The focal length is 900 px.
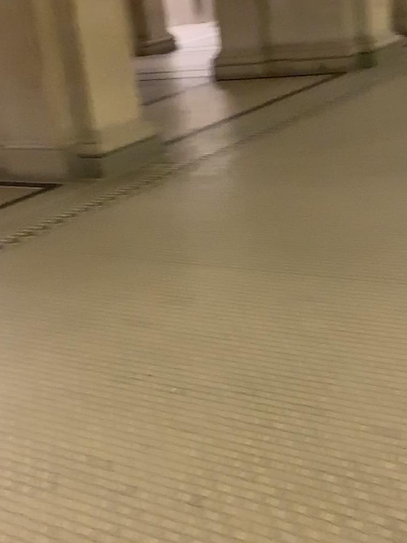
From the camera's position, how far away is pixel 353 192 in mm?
4994

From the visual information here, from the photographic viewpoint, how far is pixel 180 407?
288 cm

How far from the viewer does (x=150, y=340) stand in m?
3.45

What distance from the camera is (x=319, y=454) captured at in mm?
2507

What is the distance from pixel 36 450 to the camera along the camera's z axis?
2.75 meters

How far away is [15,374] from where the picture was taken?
3323 mm

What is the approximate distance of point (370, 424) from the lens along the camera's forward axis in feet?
8.60

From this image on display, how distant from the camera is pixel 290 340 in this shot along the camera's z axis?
129 inches
